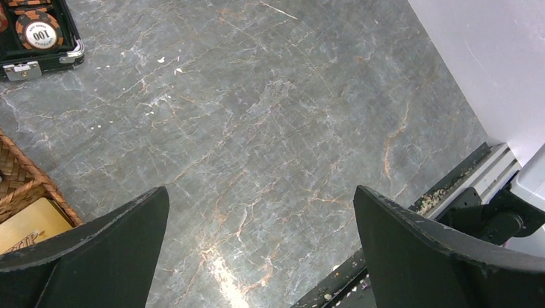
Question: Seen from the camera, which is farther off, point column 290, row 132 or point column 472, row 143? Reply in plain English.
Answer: The more distant is point column 472, row 143.

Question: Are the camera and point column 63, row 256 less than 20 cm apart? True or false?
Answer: true

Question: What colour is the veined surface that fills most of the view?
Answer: Grey

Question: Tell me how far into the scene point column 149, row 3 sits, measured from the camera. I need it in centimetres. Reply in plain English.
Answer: The camera is 42.9 cm from point column 149, row 3.

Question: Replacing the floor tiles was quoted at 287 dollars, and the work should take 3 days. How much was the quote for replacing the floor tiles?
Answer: 287 dollars

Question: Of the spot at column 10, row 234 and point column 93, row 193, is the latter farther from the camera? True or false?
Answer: true

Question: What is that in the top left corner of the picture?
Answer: A case of poker chips

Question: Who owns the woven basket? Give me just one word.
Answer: Unknown

